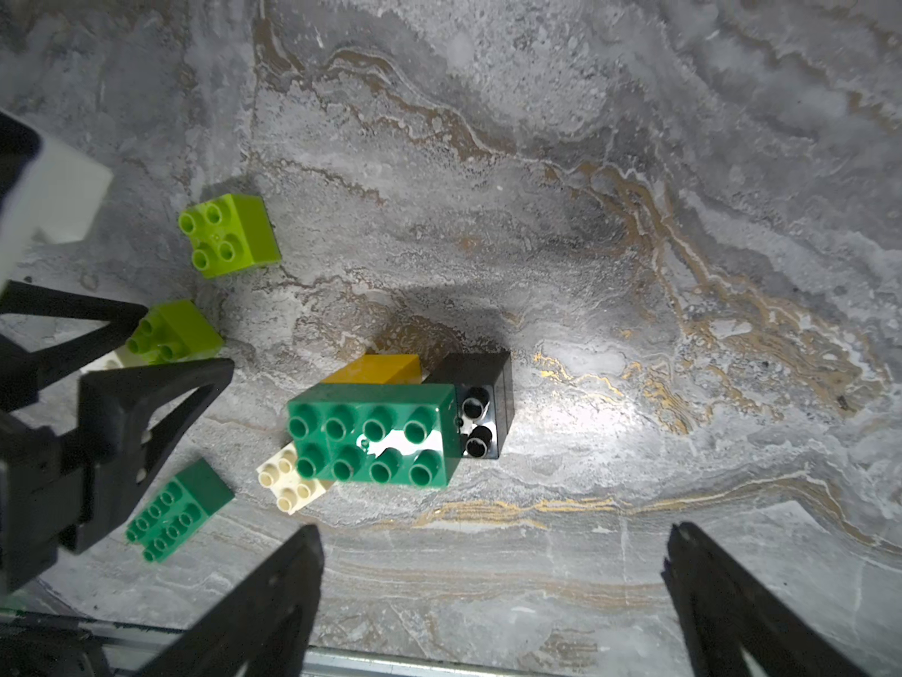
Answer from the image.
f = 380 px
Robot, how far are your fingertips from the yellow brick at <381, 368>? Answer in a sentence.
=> Measured from the fingertips, the yellow brick at <381, 368> is 10.4 centimeters away.
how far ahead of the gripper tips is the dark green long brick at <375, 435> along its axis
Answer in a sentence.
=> Measured along the approach axis, the fingertips are short of the dark green long brick at <375, 435> by 4.5 centimeters.
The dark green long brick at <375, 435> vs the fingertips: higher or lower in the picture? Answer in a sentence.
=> In the picture, the dark green long brick at <375, 435> appears higher than the fingertips.
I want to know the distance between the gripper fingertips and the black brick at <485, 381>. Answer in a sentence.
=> Measured at the fingertips, my distance to the black brick at <485, 381> is 6.7 centimeters.
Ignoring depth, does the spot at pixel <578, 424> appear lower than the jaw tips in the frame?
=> No.
